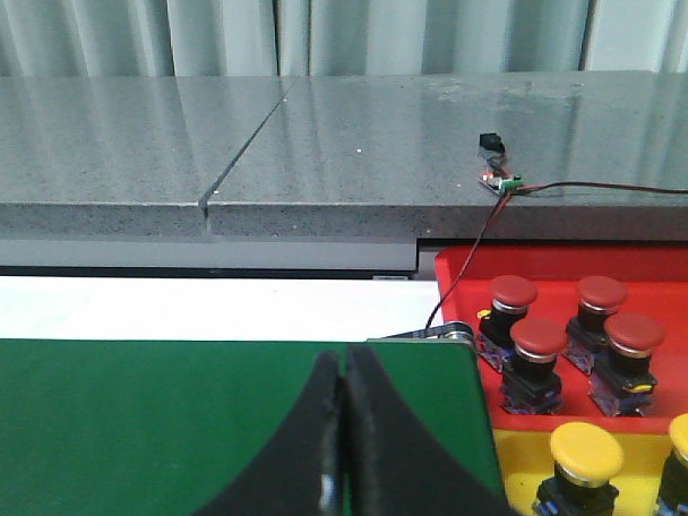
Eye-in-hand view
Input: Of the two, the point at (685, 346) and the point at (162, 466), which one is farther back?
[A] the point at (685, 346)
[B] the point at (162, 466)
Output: [A]
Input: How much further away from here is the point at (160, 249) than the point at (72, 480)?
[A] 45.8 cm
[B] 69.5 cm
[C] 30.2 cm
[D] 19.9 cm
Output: [C]
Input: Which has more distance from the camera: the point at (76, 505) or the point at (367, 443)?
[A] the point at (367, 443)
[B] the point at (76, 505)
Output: [B]
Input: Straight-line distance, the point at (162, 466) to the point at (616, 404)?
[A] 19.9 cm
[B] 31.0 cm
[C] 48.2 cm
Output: [B]
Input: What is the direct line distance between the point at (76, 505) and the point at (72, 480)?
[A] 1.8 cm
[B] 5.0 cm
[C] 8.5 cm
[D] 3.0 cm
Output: [A]
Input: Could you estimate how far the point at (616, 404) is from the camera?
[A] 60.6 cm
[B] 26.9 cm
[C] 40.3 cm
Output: [C]
